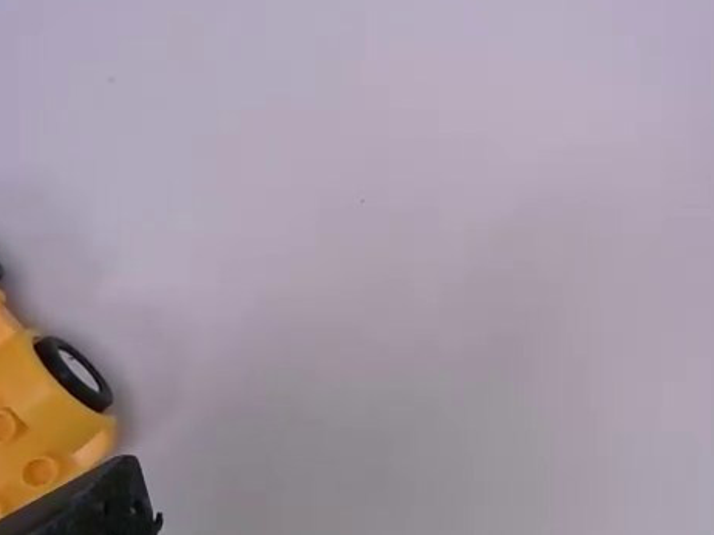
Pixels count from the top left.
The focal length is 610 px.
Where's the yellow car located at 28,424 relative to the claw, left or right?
left
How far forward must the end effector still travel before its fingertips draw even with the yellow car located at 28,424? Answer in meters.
0.053 m
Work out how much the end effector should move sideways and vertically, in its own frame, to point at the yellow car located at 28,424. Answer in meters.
0.109 m left / 0.034 m down
